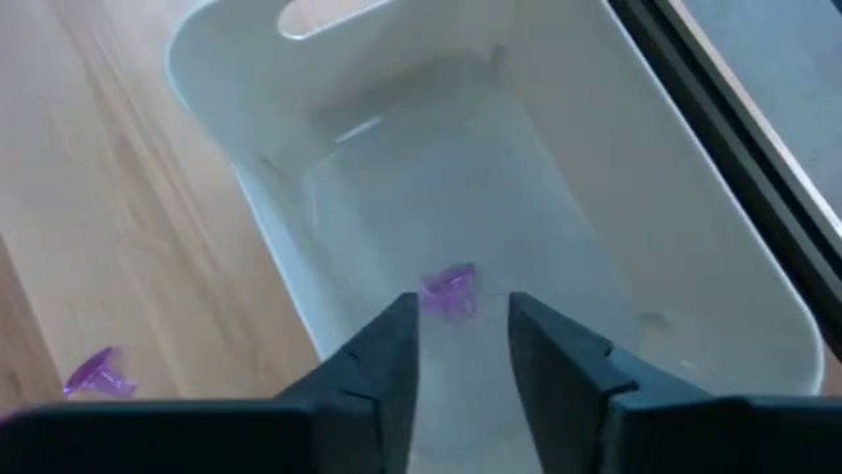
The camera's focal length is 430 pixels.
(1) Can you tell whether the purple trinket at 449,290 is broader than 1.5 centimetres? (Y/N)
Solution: Y
